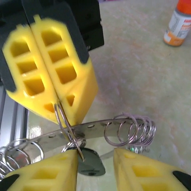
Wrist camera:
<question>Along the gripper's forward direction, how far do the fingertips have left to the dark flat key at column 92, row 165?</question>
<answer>1.1 centimetres</answer>
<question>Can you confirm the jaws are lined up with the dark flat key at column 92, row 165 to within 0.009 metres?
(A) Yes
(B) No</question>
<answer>B</answer>
